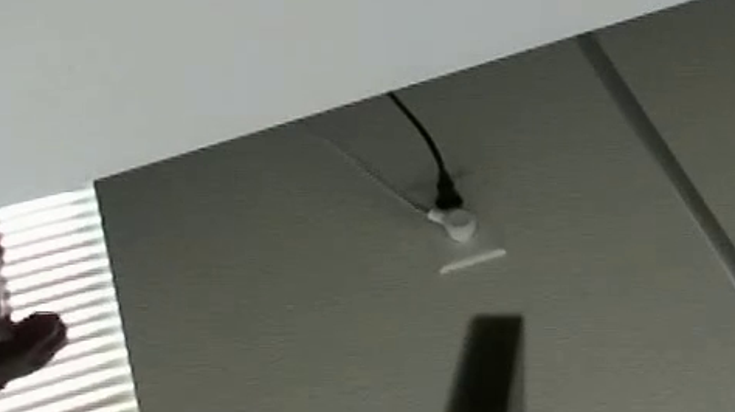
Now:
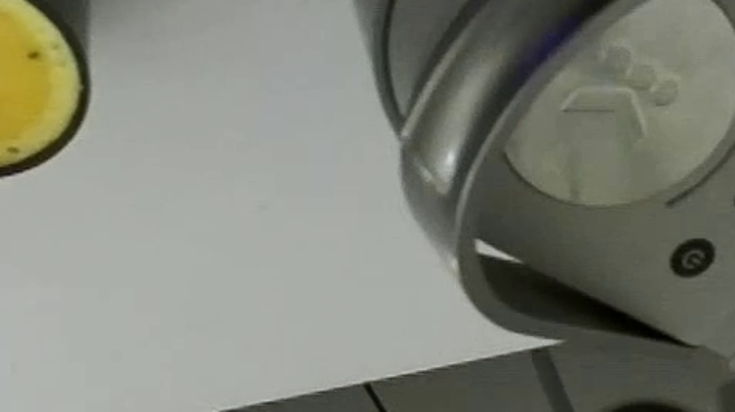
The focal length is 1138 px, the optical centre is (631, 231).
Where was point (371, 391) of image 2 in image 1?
[389, 98]
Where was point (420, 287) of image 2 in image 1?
out of view
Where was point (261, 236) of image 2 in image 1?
out of view
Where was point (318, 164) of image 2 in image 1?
out of view
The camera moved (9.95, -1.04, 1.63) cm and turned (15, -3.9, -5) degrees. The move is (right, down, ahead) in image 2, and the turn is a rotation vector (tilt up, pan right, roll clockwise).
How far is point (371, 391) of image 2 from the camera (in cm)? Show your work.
Same point in image 1: (389, 98)
Lens distortion: small
With the camera's turn undone = (389, 98) rotated by (-15, 3.9, 5) degrees = (468, 380)
Parallax in x = 468 − 371 = 97 px
Pixels from centre = 468 − 631 = -163 px
Depth = (focal length × move right − pixels from centre × move ahead) ÷ parallax = (1138 × 9.95 − (-163) × 1.63) ÷ 97 = (11323.1 − (-265.69)) ÷ 97 = 11588.79 ÷ 97 = 119.5 cm
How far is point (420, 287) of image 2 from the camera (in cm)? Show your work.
Same point in image 1: out of view, so can't triangulate
Depth ≈ 66.7 cm
